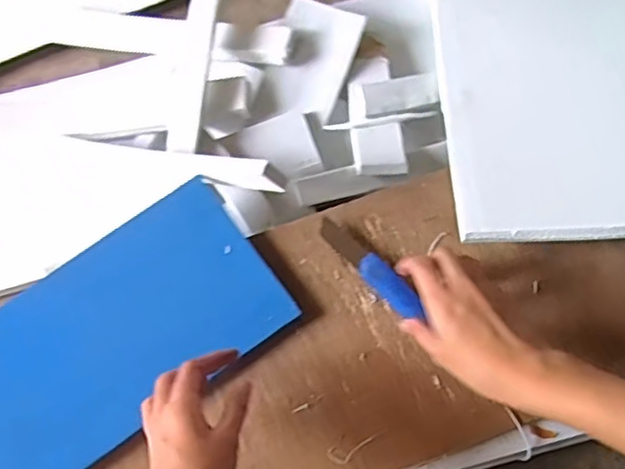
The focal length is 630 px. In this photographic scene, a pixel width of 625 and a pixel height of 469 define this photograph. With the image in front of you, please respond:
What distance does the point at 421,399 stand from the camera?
496 mm

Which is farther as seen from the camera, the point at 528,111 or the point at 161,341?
the point at 528,111

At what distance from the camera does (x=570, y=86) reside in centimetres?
57.6

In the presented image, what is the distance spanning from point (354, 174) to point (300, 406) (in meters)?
0.219

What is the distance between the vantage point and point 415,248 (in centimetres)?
53.3

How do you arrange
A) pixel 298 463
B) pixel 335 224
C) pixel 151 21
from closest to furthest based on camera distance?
pixel 298 463
pixel 335 224
pixel 151 21

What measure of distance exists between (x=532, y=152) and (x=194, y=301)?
1.026 feet

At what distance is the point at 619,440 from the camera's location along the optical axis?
1.139ft

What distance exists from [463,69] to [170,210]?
0.996 feet

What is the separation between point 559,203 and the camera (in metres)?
0.501

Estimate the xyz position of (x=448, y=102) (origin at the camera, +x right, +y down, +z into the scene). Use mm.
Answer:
(126, -119, 588)

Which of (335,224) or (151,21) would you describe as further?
(151,21)

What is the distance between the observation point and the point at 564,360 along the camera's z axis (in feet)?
1.269

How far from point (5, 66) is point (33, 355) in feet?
1.236

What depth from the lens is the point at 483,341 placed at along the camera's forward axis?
41.2 cm

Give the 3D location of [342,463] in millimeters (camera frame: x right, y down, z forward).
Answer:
(25, 183, 486)

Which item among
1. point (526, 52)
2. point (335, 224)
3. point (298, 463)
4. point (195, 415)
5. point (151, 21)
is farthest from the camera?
point (151, 21)

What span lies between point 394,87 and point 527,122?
13.2 centimetres

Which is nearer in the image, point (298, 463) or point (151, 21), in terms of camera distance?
point (298, 463)

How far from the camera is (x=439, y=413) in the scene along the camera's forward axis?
492mm

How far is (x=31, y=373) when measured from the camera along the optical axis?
1.650 ft

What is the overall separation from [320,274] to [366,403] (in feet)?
0.374

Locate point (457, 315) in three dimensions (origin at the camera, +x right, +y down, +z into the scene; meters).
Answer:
(0.101, 0.057, 0.428)
